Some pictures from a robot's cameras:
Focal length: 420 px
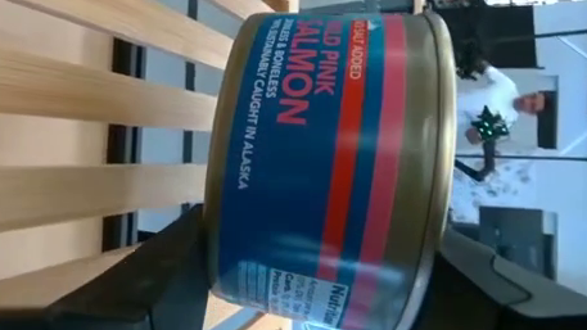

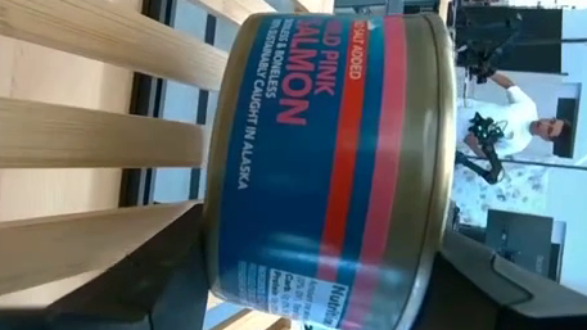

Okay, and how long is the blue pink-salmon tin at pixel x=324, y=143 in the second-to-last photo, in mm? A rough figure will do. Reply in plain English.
Probably 75 millimeters.

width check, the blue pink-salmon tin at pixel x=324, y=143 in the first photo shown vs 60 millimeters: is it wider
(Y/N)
N.

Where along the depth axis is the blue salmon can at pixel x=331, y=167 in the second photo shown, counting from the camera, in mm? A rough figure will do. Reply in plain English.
I'd say 81 millimeters.

